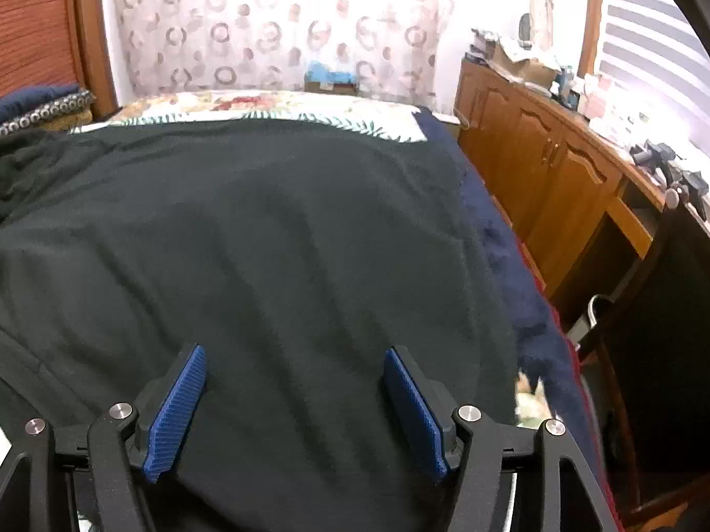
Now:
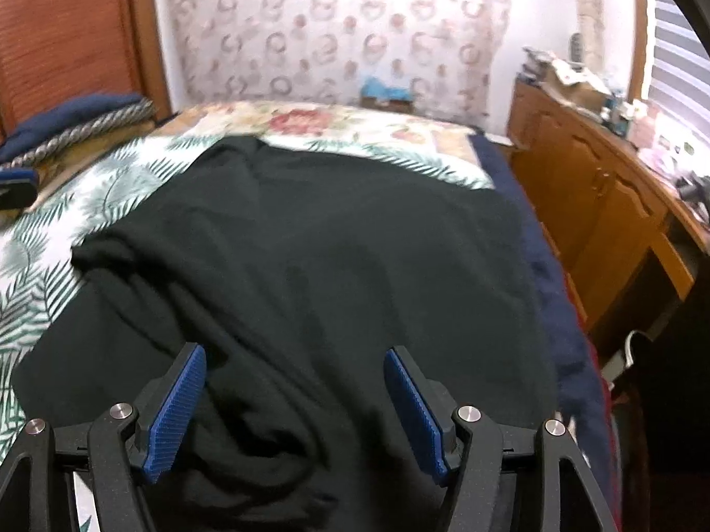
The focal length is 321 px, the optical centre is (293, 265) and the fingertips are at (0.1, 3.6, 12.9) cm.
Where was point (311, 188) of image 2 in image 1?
[236, 150]
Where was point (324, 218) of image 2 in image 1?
[243, 174]
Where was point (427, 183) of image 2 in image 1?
[354, 137]
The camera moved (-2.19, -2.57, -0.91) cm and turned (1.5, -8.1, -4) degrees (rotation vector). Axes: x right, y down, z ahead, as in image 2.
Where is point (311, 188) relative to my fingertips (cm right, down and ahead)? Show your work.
In image 1: (236, 150)
Lens distortion: too large to triangulate
Depth ≈ 28.4 cm
Right of the camera ≈ 1.6 cm
Down from the camera ≈ -7.0 cm
Offset = (right, down, depth) − fingertips = (1.6, -7.0, 28.4) − (0.1, 3.6, 12.9) = (1.5, -10.6, 15.5) cm
Between the fingers? no
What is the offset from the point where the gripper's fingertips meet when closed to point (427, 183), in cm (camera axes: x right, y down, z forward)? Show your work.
In image 1: (354, 137)
Lens distortion: small
With the camera's turn undone = (354, 137) rotated by (-1.5, 8.1, 4) degrees = (411, 148)
Disparity in y = 148 − 183 = -35 px
Pixels from centre = 148 − 265 = -117 px
Depth = (focal length × move down − pixels from centre × move ahead) / disparity = (321 × (-2.57) − (-117) × (-0.91)) / (-35) = (-824.97 − 106.47) / (-35) = -931.44 / (-35) = 26.6 cm
Right of the camera ≈ 12.1 cm
Down from the camera ≈ -7.4 cm
Offset = (right, down, depth) − fingertips = (12.1, -7.4, 26.6) − (0.1, 3.6, 12.9) = (12.0, -11.0, 13.7) cm
Between the fingers? no
